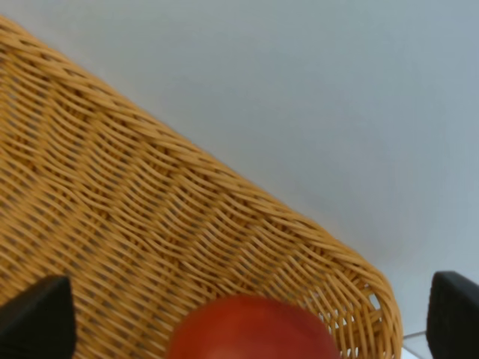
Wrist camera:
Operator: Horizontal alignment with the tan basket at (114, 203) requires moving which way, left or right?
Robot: Left.
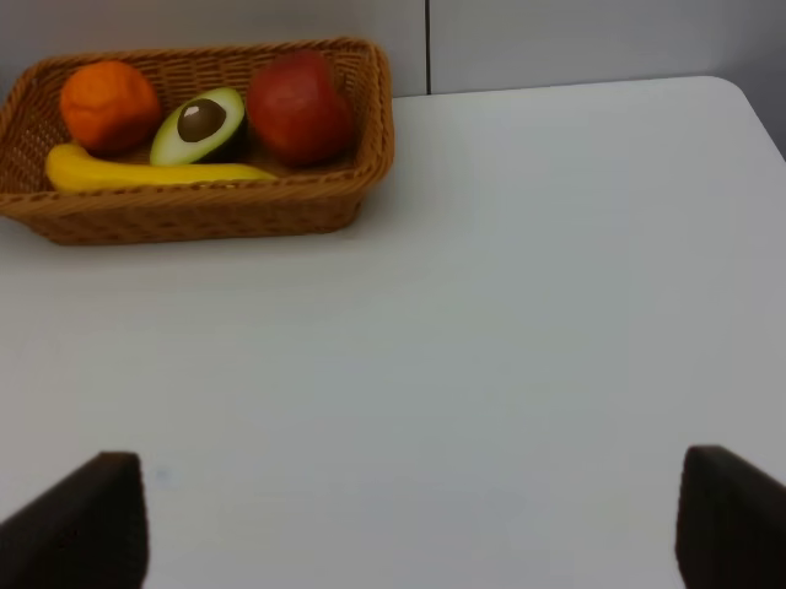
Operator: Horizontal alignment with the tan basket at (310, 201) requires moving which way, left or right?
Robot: Left.
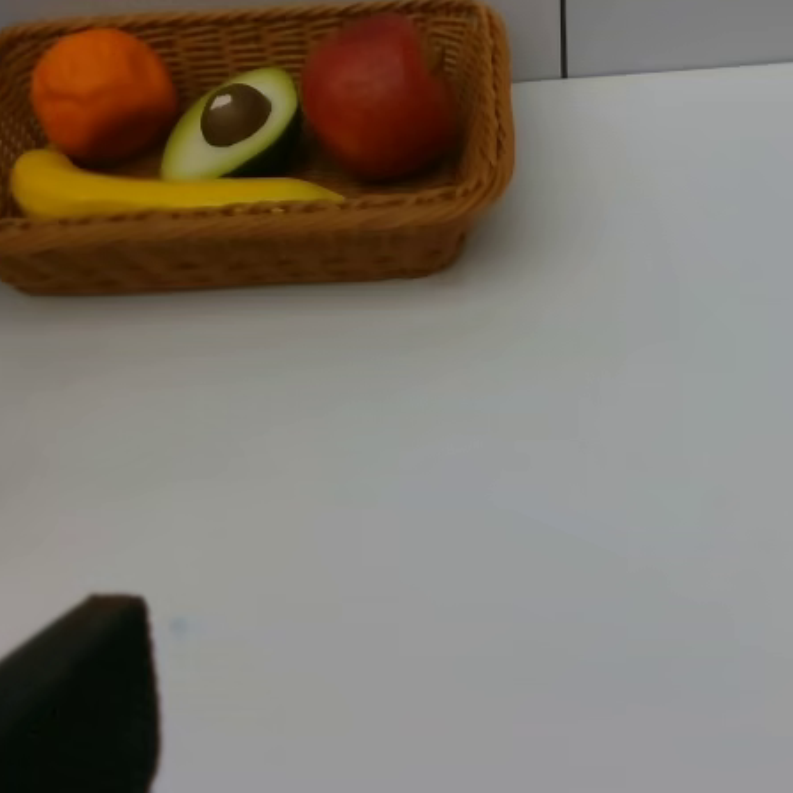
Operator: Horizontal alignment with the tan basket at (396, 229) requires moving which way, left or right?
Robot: Left.
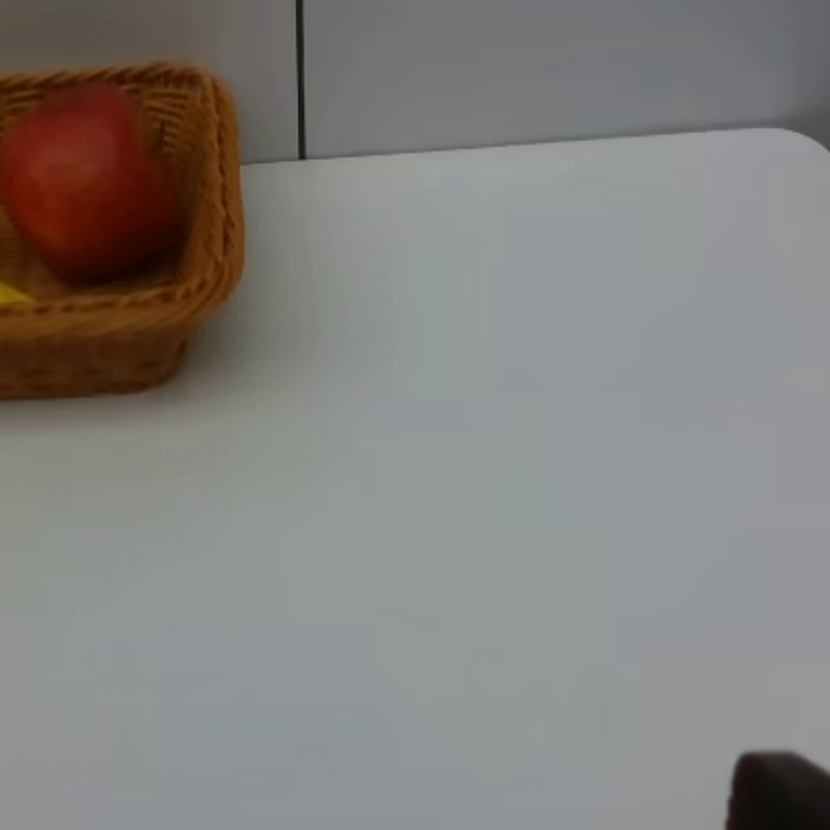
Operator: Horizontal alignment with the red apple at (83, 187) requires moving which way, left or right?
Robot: Left.
